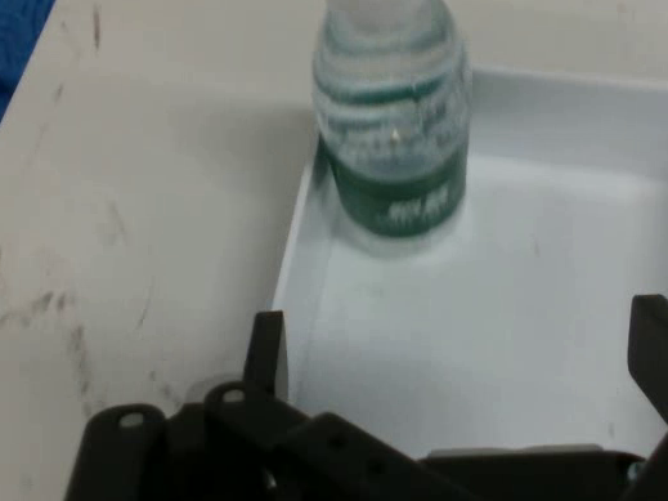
I need to know: is the spot at pixel (557, 18) nearer the camera than the spot at pixel (402, 182) is? (yes/no)
Answer: No
Tell me how far into the scene the spot at pixel (523, 8) sits, measured from the camera. In centimeters, please. Number only.
Answer: 44
which one closer to camera, the spot at pixel (400, 238) or the spot at pixel (110, 75)?
Answer: spot at pixel (400, 238)
Range to the spot at pixel (79, 345)? In centimeters, please. Number only.
Answer: 39
Distance of the spot at pixel (8, 12) from camera < 36 cm? (yes/no)
Answer: No
How far is the spot at pixel (400, 238) away from the spot at pixel (523, 8)? In centimeters, please. Number only.
Answer: 17
